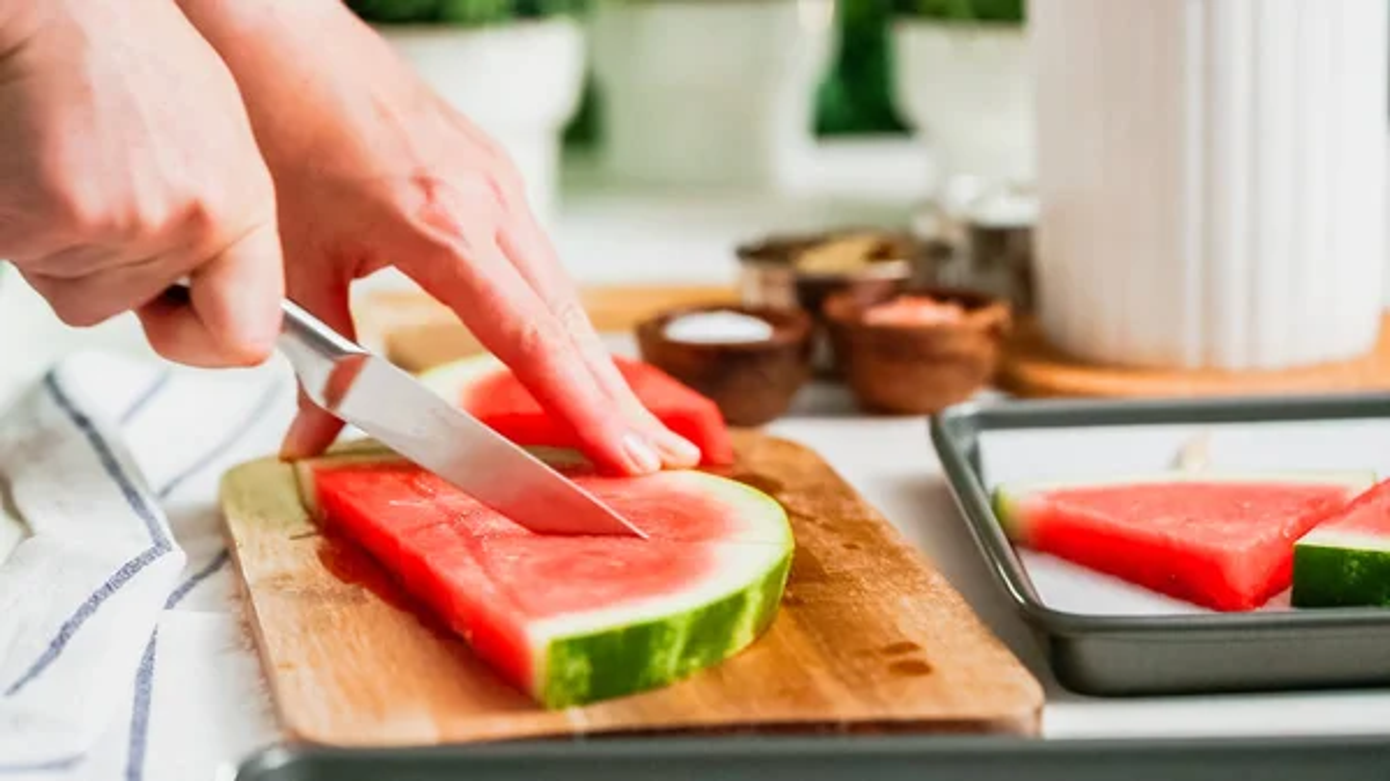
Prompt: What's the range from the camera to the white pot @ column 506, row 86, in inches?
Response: roughly 55.3 inches

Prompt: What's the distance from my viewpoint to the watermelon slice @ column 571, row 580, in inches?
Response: roughly 35.7 inches

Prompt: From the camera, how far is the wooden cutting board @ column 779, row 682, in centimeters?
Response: roughly 87.6 centimeters

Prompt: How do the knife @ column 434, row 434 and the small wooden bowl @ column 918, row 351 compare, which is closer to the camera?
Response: the knife

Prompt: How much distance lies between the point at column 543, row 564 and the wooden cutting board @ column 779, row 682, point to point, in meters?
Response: roughly 0.091 meters

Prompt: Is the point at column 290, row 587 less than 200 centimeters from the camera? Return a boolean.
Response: true

